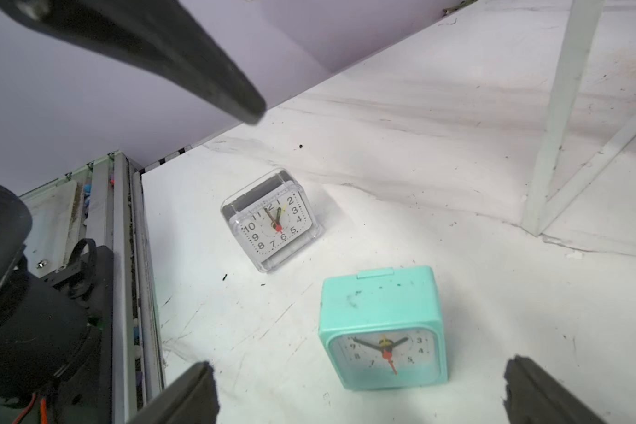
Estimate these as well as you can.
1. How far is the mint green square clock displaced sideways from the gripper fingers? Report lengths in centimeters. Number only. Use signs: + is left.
-0.9
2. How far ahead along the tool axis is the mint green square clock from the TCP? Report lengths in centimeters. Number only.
4.2
